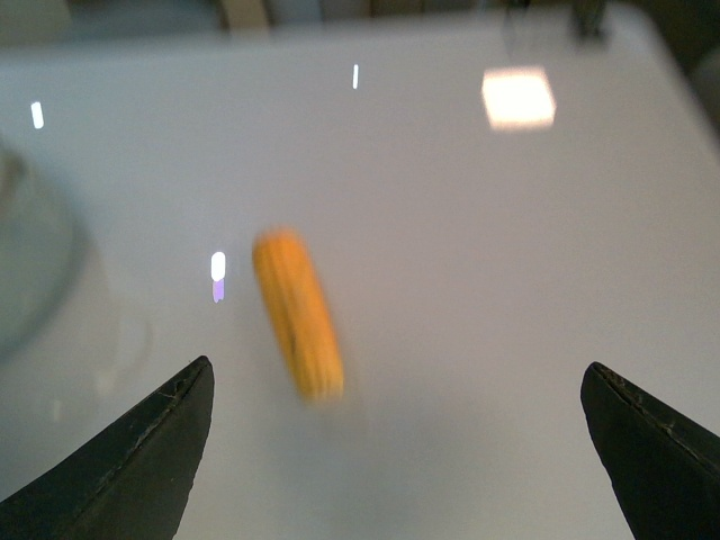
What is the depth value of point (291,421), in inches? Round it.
12 in.
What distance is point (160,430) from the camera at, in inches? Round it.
3 in.
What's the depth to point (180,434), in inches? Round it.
3 in.
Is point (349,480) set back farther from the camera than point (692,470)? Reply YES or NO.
YES.
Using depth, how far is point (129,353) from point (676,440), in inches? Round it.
13 in.
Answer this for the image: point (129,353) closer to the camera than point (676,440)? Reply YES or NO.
NO.
